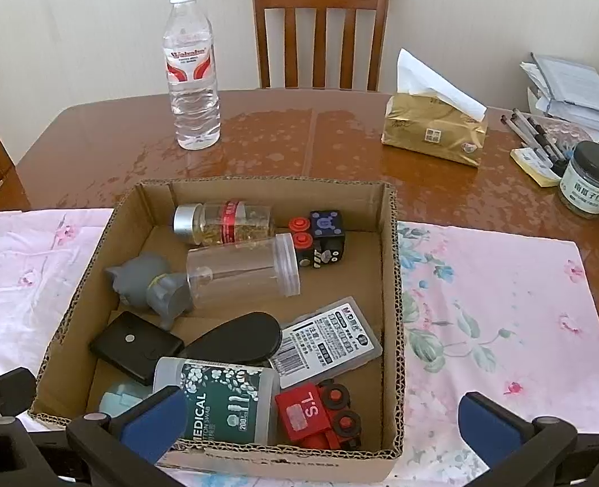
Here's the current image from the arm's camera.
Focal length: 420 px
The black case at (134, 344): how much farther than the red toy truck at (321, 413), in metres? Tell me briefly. Around 0.049 metres deeper.
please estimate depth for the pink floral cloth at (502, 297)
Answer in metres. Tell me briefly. Roughly 0.372 metres.
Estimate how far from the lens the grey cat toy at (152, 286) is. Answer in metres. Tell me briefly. Roughly 0.325 metres.
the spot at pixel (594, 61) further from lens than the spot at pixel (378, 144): Yes
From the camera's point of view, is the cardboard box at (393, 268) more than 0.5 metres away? No
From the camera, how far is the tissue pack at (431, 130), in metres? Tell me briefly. Maybe 0.498 metres.
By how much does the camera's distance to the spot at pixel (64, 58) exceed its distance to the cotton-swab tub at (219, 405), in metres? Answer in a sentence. The spot at pixel (64, 58) is farther by 0.965 metres.
